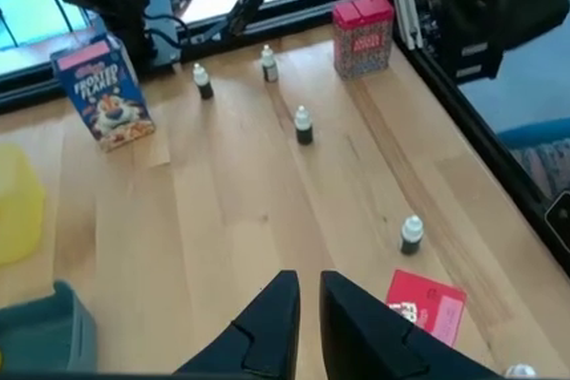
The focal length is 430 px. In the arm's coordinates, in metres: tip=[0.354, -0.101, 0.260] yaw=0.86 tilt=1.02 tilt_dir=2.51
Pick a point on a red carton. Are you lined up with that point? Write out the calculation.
Red carton: at (428, 302)
Going straight down, the gripper lands: below the picture
Error right in the picture ≈ 0.066 m
Error up in the picture ≈ 0.062 m
Picture right, in the arm's axes = (cos(yaw), sin(yaw)) = (cos(0.86), sin(0.86)) = (0.652, 0.758)
Picture up, in the arm's axes = (-sin(yaw), cos(yaw)) = (-0.758, 0.652)
Move = error right · picture right + error up · picture up = 0.066 · (0.652, 0.758) + 0.062 · (-0.758, 0.652) = (-0.004, 0.090) m
Goal = tip + move = (0.354, -0.101) + (-0.004, 0.090) = (0.350, -0.011) m
Distance to move = √((-0.004)² + 0.090²) = 0.090 m
Lined up (within 0.02 m)? 0.090 ≥ 0.02, so no
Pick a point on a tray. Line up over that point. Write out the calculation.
Tray: at (41, 330)
Going straight down, the gripper lands: below the picture
Error right in the picture ≈ -0.263 m
Error up in the picture ≈ 0.114 m
Picture right, in the arm's axes = (cos(yaw), sin(yaw)) = (cos(0.86), sin(0.86)) = (0.652, 0.758)
Picture up, in the arm's axes = (-sin(yaw), cos(yaw)) = (-0.758, 0.652)
Move = error right · picture right + error up · picture up = -0.263 · (0.652, 0.758) + 0.114 · (-0.758, 0.652) = (-0.258, -0.125) m
Goal = tip + move = (0.354, -0.101) + (-0.258, -0.125) = (0.096, -0.226) m
Distance to move = √((-0.258)² + (-0.125)²) = 0.287 m
Lined up before the move (within 0.02 m)? 0.287 ≥ 0.02, so no
